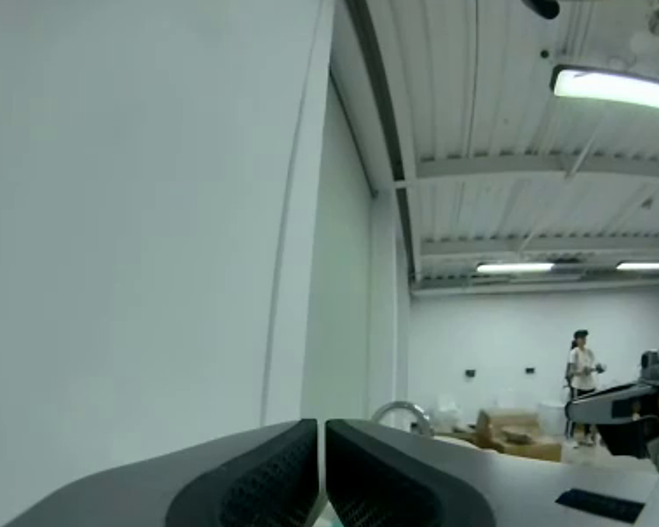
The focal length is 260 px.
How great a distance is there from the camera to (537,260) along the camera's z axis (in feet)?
11.61

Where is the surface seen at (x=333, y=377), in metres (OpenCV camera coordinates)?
(0.023, 0.503, 1.093)

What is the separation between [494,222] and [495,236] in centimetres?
42.4

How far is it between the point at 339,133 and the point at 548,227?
3386 millimetres

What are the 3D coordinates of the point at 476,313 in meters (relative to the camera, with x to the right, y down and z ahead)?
(2.751, 0.877, 4.525)

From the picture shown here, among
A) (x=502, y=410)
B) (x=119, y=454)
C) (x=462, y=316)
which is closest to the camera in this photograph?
(x=119, y=454)

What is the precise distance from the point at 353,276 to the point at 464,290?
154.21 inches

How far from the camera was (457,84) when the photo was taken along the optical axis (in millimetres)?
1595

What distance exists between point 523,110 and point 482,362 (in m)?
4.04

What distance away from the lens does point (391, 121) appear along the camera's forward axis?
1928 millimetres

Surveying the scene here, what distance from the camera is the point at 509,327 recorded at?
4.24 metres

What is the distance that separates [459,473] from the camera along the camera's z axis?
0.06 meters

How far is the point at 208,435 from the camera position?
16.9cm

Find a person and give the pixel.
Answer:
[583,360]

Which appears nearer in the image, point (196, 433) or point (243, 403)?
point (196, 433)

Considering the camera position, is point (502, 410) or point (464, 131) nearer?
point (464, 131)

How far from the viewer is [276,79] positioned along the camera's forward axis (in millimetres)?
328

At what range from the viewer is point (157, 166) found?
15.3 cm
